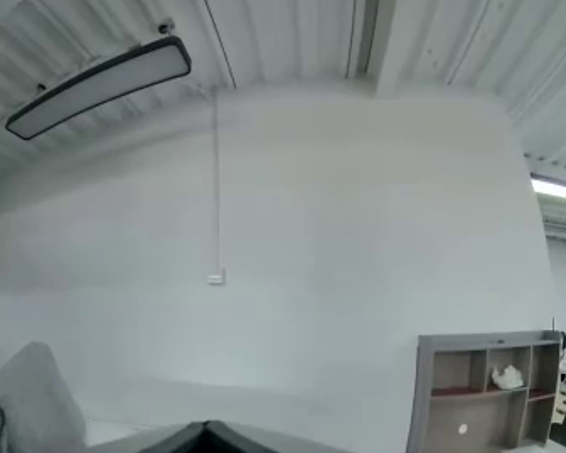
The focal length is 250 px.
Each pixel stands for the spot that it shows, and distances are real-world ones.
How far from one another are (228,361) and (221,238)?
25.80 inches

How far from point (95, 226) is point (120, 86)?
88.6cm

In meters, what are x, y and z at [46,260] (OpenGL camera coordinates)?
(-1.666, -0.149, -1.315)

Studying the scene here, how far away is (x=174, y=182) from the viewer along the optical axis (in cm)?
148.6

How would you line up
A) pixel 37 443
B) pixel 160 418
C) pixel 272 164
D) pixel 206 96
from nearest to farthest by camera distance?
pixel 37 443 → pixel 160 418 → pixel 272 164 → pixel 206 96

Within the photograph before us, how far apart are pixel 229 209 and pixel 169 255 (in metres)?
0.427

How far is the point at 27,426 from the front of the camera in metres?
0.067

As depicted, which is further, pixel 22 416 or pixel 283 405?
pixel 283 405

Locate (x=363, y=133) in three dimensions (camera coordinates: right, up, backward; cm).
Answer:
(48.6, 55.7, -160.0)

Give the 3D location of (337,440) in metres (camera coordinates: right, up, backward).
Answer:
(0.341, -1.008, -1.008)

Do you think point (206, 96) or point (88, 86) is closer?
point (88, 86)

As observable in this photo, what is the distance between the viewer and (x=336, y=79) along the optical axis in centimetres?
176.8

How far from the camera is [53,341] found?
3.653 feet

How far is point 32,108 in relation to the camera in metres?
0.995

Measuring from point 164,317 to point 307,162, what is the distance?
1184mm

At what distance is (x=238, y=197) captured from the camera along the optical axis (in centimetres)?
144.2

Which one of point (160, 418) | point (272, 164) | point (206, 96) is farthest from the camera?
point (206, 96)

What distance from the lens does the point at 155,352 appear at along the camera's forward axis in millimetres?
1127

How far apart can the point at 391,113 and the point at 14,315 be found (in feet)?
10.021

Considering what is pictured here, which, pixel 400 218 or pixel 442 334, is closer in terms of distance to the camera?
pixel 442 334

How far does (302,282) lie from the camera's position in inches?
50.57

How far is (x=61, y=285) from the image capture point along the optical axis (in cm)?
125.0

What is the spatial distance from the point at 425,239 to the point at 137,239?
161.4cm
